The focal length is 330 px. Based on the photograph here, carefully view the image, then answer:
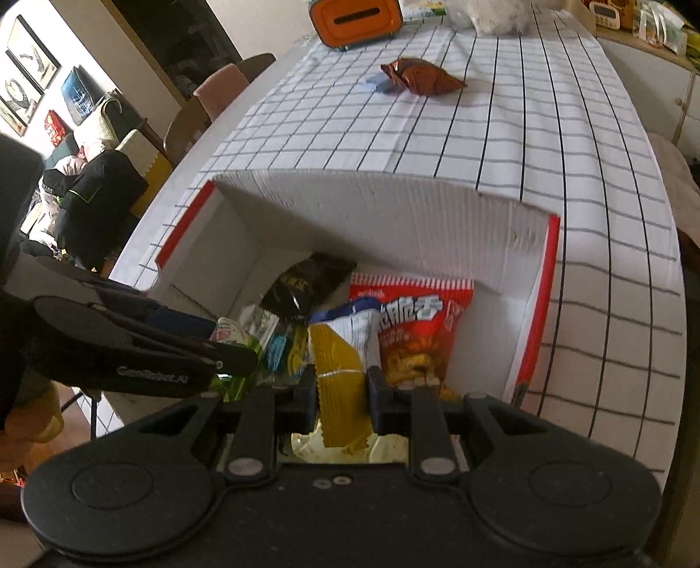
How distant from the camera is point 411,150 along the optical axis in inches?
13.89

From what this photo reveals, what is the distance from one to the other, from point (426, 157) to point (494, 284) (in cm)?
18.5

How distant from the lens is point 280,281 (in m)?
0.27

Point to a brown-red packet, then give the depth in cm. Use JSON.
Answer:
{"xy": [419, 78], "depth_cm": 35.6}

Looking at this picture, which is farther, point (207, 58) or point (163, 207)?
point (207, 58)

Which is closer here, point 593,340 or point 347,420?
point 347,420

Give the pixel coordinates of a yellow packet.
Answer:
[339, 375]

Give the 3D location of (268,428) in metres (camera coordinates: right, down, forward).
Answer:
(-0.018, 0.031, 0.070)

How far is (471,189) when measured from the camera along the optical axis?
0.16 metres

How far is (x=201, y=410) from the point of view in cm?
7.7

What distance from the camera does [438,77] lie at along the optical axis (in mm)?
360

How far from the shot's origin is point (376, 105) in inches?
16.67

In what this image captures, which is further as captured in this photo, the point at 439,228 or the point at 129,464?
the point at 439,228

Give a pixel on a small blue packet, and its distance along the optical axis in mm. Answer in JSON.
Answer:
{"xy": [378, 83], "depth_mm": 421}

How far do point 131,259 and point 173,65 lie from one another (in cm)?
341.5

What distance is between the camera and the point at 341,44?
1.824 feet

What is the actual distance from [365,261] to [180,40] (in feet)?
11.71

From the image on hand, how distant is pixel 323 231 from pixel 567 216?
9.09 inches

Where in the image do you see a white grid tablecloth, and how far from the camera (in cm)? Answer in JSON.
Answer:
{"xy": [546, 130], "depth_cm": 30.2}

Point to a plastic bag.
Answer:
[499, 15]

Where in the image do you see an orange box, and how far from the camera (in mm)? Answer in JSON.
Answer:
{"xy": [354, 17], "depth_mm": 497}

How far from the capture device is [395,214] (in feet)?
0.71

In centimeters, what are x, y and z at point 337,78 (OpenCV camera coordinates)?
(-1.3, -41.1, 51.2)
